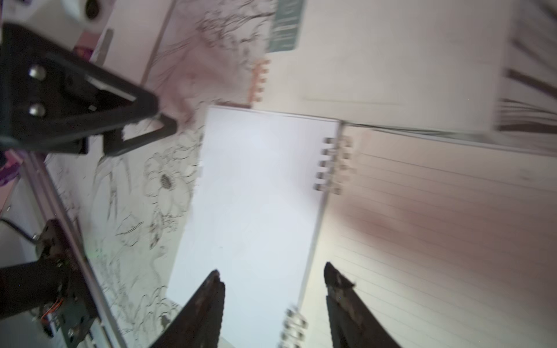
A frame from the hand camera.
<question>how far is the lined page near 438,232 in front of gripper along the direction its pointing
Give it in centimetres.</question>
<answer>Roughly 4.2 cm</answer>
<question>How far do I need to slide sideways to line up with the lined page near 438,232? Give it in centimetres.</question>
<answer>Right 11.4 cm</answer>
